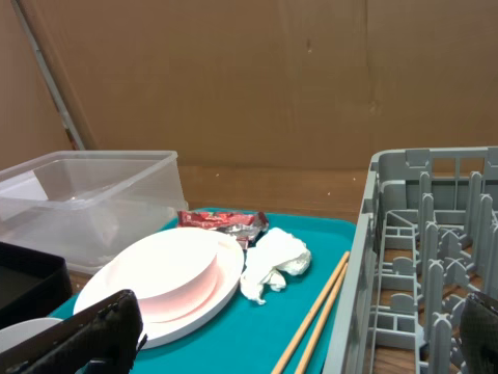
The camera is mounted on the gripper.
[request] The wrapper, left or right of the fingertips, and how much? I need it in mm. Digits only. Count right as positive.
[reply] -113
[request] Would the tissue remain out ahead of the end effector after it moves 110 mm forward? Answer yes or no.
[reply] yes
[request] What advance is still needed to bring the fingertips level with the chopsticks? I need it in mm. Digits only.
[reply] 174
